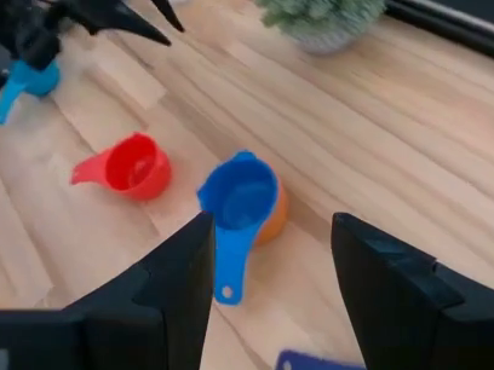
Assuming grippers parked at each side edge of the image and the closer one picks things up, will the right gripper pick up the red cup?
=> no
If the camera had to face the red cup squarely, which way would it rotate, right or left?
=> left
